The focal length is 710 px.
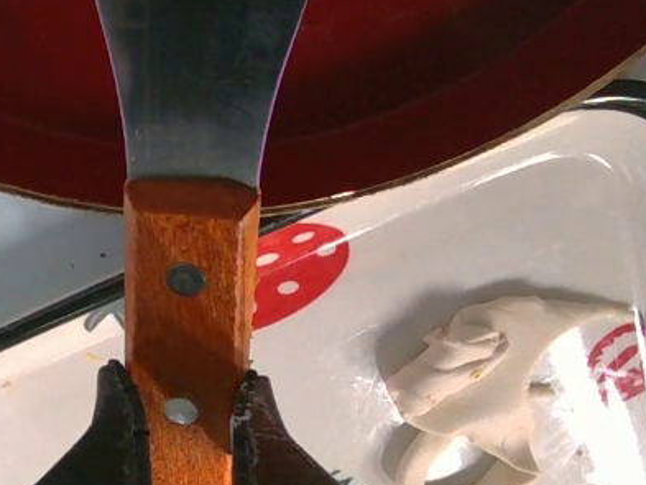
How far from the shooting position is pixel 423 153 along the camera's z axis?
0.187 metres

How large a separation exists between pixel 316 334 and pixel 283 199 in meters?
0.062

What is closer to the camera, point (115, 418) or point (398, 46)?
point (115, 418)

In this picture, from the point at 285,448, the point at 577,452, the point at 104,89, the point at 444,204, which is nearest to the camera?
the point at 285,448

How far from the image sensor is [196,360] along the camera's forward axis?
0.409 feet

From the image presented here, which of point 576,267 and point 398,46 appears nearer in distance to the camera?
point 398,46

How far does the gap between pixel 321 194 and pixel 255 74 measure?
0.074 meters

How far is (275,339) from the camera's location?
8.92 inches

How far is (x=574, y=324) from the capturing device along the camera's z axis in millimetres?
234

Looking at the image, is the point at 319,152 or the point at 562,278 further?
the point at 562,278

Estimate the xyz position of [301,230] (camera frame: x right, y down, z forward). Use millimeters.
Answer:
(-7, -3, 207)

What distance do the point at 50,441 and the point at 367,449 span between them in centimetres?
11.2

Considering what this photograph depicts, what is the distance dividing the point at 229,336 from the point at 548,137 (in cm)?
12.2

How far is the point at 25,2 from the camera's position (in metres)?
0.171

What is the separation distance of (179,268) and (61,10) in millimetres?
94

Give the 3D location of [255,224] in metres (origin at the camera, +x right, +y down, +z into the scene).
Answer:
(-0.011, -0.003, 0.117)

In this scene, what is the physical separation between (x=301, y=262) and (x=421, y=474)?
9.5cm

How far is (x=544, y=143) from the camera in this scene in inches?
8.24

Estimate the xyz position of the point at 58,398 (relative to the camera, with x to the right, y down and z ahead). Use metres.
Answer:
(-0.088, 0.052, 0.223)

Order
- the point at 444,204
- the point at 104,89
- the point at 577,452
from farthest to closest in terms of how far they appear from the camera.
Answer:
the point at 577,452 → the point at 444,204 → the point at 104,89

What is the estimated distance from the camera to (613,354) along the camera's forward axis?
0.820 ft

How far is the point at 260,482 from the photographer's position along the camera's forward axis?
0.085 meters

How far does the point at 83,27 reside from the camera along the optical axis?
17.6cm
